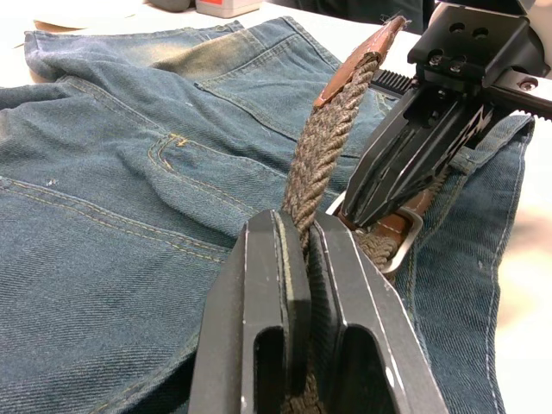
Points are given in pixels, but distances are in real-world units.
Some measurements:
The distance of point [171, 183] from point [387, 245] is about 5.2 inches.
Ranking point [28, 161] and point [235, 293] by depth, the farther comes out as point [28, 161].
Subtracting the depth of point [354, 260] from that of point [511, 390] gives 2.9 inches.
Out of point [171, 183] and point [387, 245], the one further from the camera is point [171, 183].
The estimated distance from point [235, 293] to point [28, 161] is 9.3 inches.
